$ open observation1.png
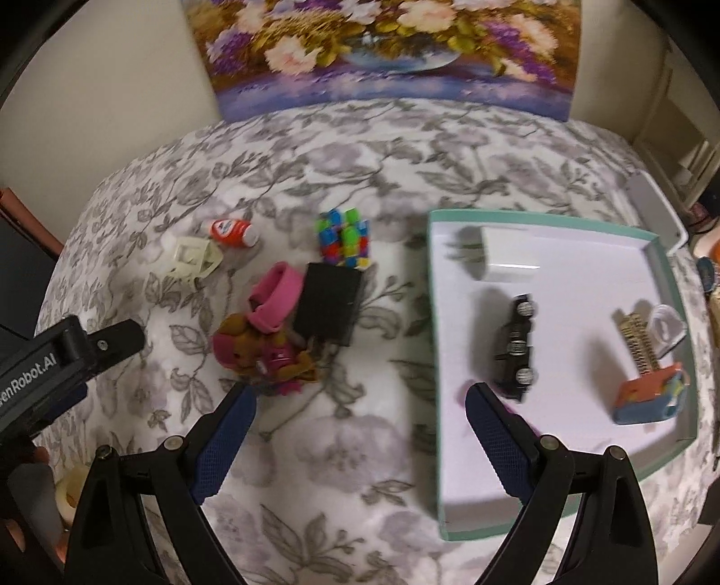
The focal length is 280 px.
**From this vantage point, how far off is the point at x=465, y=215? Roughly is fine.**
Approx. 20 centimetres.

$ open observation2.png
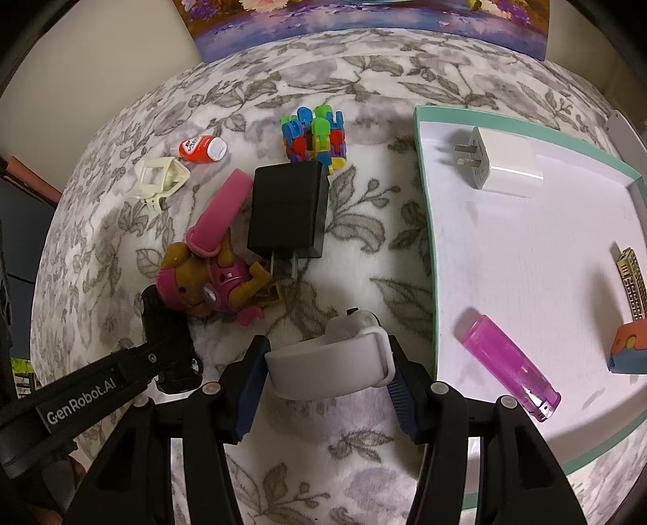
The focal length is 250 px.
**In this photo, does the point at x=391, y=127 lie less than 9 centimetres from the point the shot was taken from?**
No.

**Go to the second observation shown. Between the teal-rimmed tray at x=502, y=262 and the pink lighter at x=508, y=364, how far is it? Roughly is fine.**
Approx. 6 centimetres.

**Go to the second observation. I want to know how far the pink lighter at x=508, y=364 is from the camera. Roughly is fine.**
Approx. 9 centimetres.

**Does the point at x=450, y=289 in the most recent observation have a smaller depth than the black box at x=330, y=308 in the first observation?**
Yes.

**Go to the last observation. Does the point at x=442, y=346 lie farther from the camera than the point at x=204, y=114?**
No.

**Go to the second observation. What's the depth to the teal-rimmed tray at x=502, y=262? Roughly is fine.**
Approx. 12 centimetres.

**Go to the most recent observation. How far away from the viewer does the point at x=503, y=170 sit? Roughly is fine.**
Approx. 10 centimetres.

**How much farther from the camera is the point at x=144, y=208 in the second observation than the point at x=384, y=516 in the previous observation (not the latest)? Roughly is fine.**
5 centimetres.

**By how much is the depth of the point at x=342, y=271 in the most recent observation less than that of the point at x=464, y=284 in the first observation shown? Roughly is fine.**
6 centimetres.

